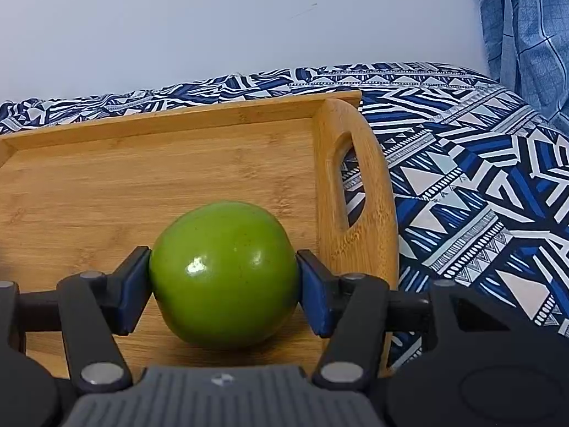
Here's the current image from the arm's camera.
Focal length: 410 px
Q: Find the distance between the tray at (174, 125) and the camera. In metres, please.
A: About 0.353 metres.
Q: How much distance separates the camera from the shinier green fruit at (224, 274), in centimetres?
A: About 11.1 centimetres.
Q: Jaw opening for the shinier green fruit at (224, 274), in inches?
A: About 1.8 inches.
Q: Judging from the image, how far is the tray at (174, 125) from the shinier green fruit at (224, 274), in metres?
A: About 0.253 metres.
